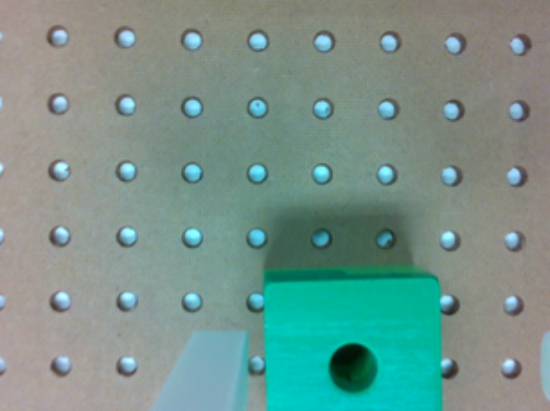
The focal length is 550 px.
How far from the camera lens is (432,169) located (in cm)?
21.6

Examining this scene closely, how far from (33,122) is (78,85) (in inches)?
0.88

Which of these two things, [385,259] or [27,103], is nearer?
[385,259]

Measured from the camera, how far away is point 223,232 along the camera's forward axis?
21.5cm

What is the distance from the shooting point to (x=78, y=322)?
8.51 inches

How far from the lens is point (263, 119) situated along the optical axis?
0.700 feet

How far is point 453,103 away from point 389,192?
0.142ft

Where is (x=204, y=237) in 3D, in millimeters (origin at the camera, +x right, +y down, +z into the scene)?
(-28, 13, 215)

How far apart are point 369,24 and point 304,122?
0.045 metres

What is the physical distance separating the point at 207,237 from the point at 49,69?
3.46 inches

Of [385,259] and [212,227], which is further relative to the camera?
[212,227]

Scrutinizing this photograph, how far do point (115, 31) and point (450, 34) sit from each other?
128mm

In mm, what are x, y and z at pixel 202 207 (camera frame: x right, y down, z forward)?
(-28, 1, 215)

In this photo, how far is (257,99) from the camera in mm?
215

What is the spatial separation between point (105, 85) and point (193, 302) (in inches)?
3.57

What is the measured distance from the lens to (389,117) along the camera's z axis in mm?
216

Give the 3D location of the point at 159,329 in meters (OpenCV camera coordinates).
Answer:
(-0.045, 0.049, 0.217)

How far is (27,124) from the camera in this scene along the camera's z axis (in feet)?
0.698

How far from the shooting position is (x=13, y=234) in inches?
8.44

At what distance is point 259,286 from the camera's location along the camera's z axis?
21.7 cm

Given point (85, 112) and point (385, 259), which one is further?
point (85, 112)
